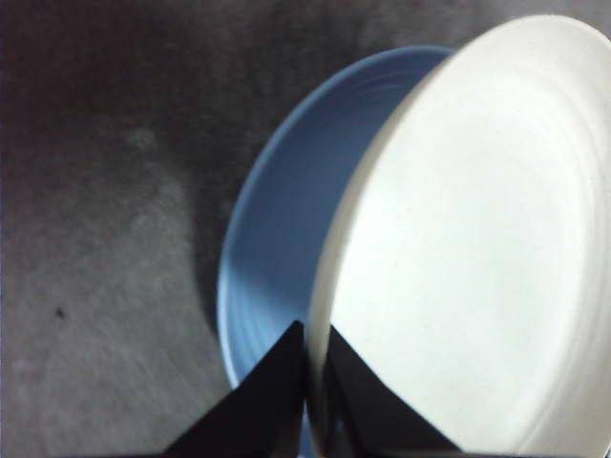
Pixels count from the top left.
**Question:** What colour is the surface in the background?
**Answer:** Dark grey

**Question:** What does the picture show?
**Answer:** A white plate is tilted above a blue plate on a dark grey, mottled surface, with dark gripper fingers at the bottom edge.

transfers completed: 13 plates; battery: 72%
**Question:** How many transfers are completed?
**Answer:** 13 plates

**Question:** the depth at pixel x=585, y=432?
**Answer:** The z-distance from the camera to pixel x=585, y=432 is 20.7 cm.

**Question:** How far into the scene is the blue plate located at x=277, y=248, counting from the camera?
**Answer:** The z-distance from the camera to the blue plate located at x=277, y=248 is 19.2 cm.

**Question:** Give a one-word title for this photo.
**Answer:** Plates

